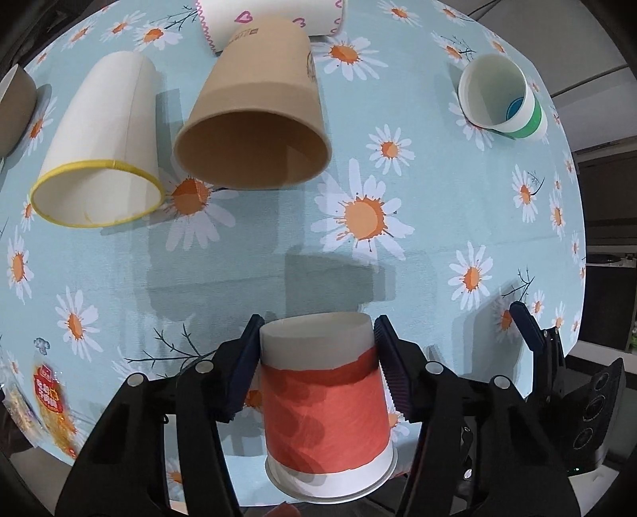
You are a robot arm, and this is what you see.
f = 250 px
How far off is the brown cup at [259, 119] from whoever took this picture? 12.6 centimetres
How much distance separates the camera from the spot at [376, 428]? 8.8 centimetres
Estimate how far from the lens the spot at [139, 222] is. 11.8 centimetres
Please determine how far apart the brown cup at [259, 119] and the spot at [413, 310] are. 15.7 centimetres
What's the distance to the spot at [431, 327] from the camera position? 16.0 centimetres
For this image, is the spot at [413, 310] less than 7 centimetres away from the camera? no
